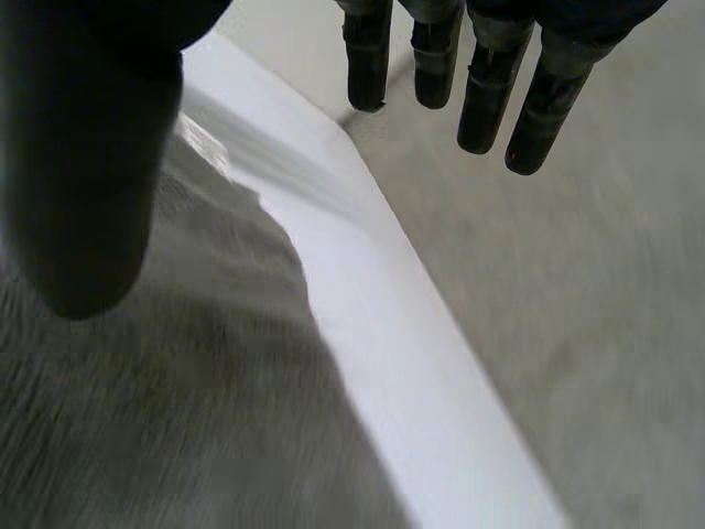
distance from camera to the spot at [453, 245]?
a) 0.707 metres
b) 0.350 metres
a

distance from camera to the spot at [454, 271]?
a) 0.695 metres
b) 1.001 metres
a

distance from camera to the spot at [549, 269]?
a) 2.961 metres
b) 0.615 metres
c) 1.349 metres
b

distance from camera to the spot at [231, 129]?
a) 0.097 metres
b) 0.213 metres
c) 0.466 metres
c

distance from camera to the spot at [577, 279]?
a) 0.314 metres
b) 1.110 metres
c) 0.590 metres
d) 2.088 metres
c

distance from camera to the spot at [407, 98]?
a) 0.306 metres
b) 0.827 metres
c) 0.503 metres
b

